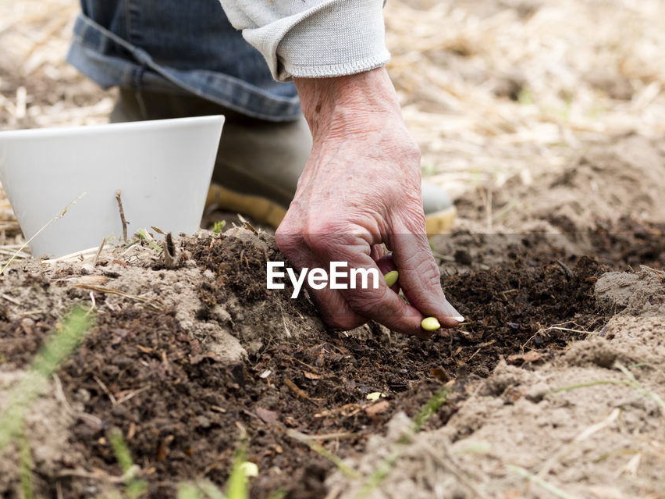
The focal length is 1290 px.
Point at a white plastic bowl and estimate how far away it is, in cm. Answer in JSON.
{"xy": [104, 168], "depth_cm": 84.8}
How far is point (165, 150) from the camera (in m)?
0.864
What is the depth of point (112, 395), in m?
0.686
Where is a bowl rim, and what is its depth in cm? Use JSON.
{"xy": [103, 128], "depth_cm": 83.0}
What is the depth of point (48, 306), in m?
0.718
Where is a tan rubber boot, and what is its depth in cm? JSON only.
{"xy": [257, 160], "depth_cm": 105.4}
